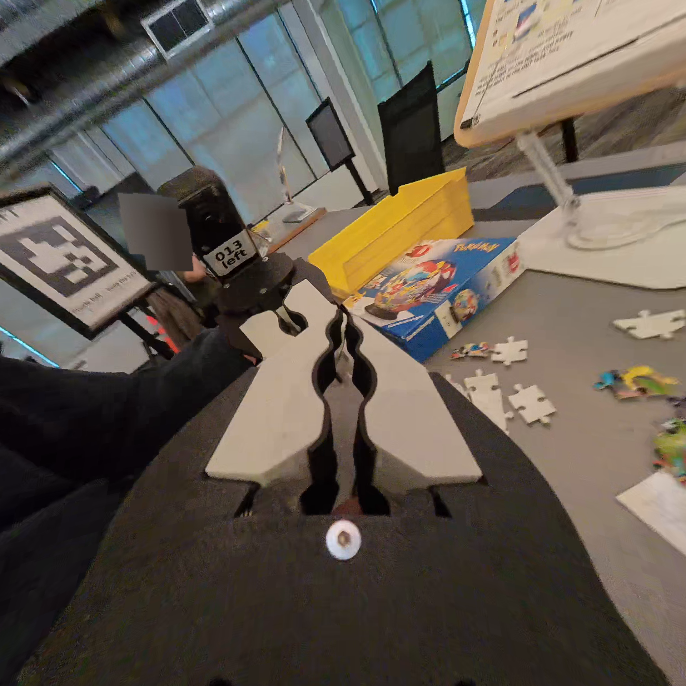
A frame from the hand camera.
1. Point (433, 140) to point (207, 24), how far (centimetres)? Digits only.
397.8
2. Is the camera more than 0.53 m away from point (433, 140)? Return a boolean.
True
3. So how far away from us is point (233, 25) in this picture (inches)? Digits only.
138.7
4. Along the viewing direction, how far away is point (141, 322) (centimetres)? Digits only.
404.2
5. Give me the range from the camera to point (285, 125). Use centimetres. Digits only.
451.4
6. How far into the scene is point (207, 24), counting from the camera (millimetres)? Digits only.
3256
